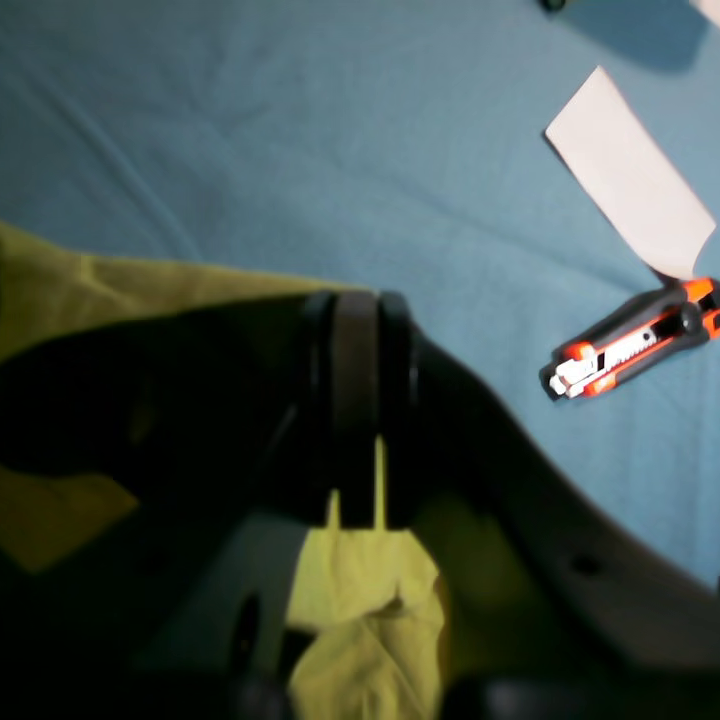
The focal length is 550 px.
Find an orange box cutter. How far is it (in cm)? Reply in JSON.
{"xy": [677, 316], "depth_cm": 32.5}
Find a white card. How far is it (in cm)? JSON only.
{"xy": [624, 171], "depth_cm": 34.7}
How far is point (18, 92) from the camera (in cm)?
19.7
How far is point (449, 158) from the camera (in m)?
0.28
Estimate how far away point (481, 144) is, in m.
0.30
